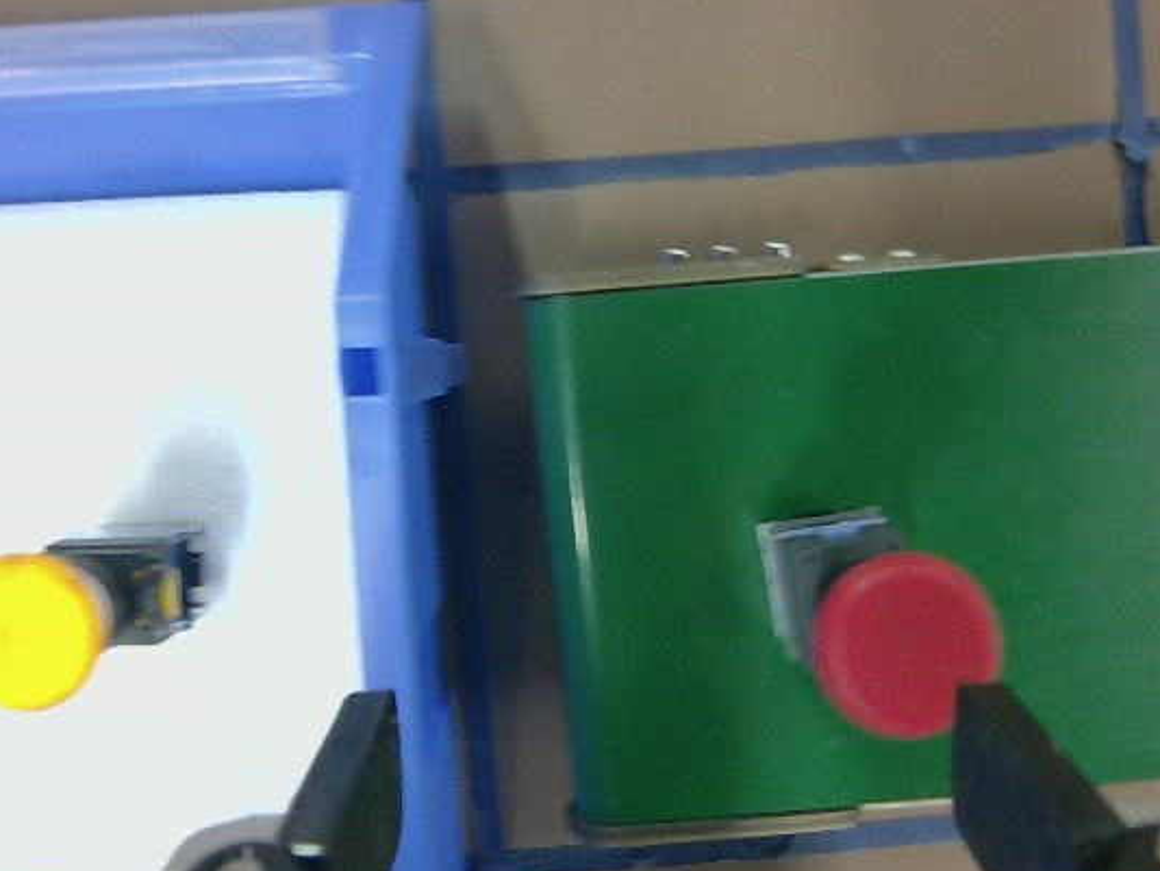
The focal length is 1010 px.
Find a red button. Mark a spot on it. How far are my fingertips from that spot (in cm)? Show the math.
Where the fingertips would meet: pixel (670, 723), depth ~ 16.0 cm
Red button: pixel (906, 628), depth ~ 22.8 cm
Forward = object depth - fingertip depth = 22.8 - 16.0 = 6.8 cm
Right of the fingertips ~ 5.9 cm
Down from the fingertips ~ 0.3 cm
Straight-line distance = sqrt(forward**2 + right**2 + down**2) = sqrt(6.8**2 + 5.9**2 + 0.3**2) = 9.0 cm
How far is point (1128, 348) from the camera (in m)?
0.28
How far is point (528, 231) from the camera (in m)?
0.35
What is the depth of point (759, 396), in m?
0.28
